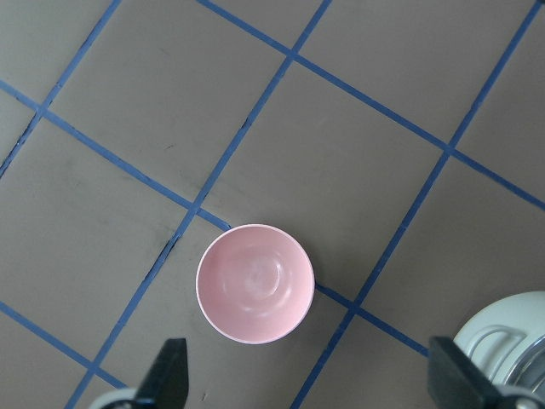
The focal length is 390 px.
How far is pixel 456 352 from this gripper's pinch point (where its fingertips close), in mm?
57

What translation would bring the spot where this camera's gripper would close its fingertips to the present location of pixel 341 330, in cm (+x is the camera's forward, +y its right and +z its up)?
(33.7, 7.0, -10.1)

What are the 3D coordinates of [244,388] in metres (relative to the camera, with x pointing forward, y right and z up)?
(0.494, -0.039, -0.231)

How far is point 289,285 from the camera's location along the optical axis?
48.8 centimetres

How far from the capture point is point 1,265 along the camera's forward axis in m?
0.508

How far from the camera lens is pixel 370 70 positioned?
51.9 centimetres

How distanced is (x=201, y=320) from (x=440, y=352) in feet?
1.338

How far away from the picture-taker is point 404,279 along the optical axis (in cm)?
50.0

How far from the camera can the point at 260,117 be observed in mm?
517

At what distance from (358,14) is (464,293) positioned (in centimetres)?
38.9

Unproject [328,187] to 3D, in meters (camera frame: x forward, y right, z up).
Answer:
(0.509, 0.067, 0.021)

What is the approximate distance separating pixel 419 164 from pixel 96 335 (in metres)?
0.468

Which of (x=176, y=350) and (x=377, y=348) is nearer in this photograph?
(x=176, y=350)

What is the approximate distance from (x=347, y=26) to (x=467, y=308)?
1.300ft

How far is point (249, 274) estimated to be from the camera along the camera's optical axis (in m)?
0.498

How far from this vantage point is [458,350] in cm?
13.2

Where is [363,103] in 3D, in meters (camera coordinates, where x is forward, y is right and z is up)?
(0.516, 0.114, 0.131)

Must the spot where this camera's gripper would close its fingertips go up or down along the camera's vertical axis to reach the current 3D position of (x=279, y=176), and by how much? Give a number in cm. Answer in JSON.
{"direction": "up", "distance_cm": 9.3}

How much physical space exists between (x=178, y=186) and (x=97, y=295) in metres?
0.173

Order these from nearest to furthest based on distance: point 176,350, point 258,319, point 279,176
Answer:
point 176,350, point 258,319, point 279,176

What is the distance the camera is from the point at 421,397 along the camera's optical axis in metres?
0.490

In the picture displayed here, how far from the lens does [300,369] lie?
495mm

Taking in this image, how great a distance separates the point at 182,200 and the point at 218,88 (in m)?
0.155

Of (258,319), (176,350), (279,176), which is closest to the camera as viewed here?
(176,350)

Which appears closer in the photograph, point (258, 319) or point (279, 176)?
point (258, 319)

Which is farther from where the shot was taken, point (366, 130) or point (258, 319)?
point (366, 130)

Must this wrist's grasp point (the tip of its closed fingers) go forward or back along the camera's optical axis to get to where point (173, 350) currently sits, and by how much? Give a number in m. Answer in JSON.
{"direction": "back", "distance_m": 0.026}
